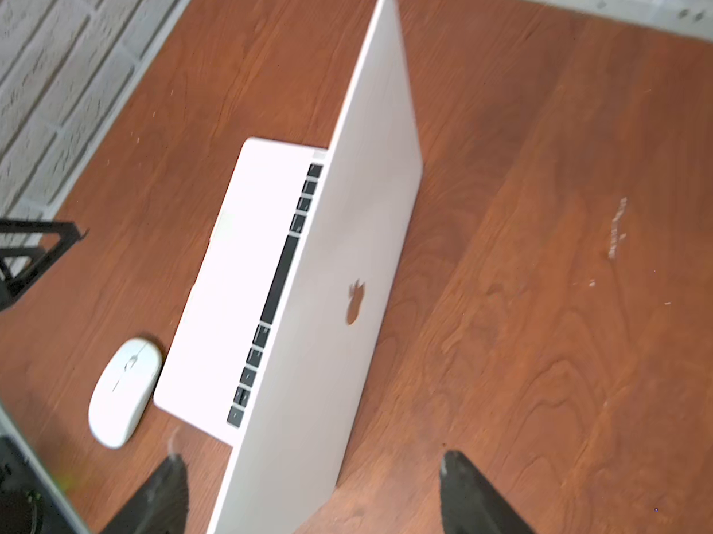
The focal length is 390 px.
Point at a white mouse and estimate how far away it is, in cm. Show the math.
Location: (124, 387)
Edges: (99, 380), (147, 403)
Size in pixels = √((147 − 99)² + (403 − 380)²) = 53 px
Actual size ≈ 6.0 cm
Distance from the camera = focal length × actual size / size in pixels = 390 × 6.0 / 53 = 44.2 cm
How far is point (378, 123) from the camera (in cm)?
23.3
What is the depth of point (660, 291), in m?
0.312
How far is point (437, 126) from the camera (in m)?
0.410
